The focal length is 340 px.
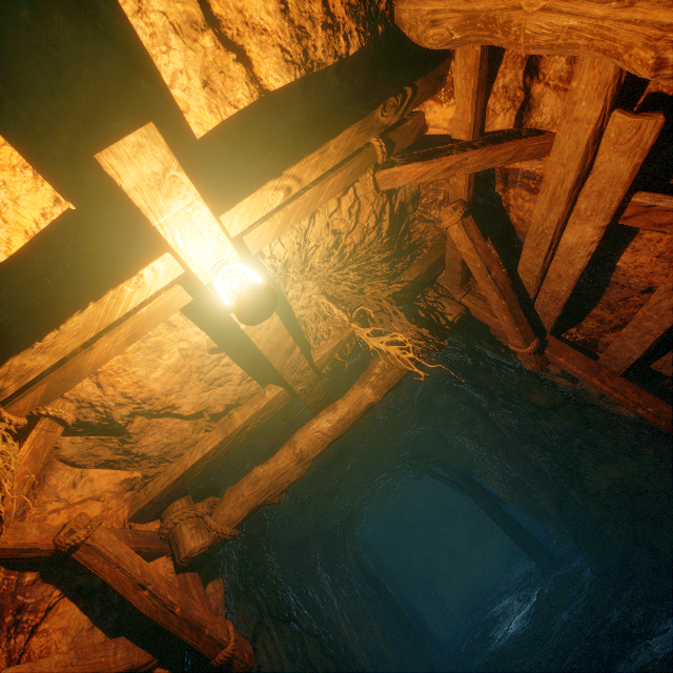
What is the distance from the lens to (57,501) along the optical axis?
259cm

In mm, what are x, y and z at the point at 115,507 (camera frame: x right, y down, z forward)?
(-1934, 1493, 2939)

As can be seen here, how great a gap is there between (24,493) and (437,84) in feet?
12.0

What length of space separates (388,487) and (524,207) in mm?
11126

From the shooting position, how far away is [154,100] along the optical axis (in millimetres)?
1739

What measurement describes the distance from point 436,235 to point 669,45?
252 cm

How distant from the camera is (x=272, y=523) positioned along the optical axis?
21.7 feet

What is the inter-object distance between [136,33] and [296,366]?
234 centimetres

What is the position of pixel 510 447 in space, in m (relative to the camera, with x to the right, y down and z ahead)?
(3.70, 2.36, 7.16)

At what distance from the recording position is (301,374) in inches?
127

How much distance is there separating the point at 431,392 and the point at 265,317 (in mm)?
6952

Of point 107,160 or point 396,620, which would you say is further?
point 396,620

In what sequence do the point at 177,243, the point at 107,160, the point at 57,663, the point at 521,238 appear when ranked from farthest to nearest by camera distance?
the point at 521,238 > the point at 57,663 > the point at 177,243 > the point at 107,160

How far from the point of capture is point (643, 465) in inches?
178

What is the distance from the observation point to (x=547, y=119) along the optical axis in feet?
7.57

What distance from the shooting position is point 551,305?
3.18 meters

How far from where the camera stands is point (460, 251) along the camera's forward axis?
3.16 m

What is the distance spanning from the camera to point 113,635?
8.36 feet

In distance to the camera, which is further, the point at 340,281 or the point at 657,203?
the point at 340,281

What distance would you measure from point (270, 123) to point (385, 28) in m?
1.00

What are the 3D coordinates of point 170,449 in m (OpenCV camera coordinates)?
(-1.59, 1.08, 3.22)

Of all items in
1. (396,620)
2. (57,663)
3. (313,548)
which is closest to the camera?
(57,663)

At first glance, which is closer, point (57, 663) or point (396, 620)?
point (57, 663)
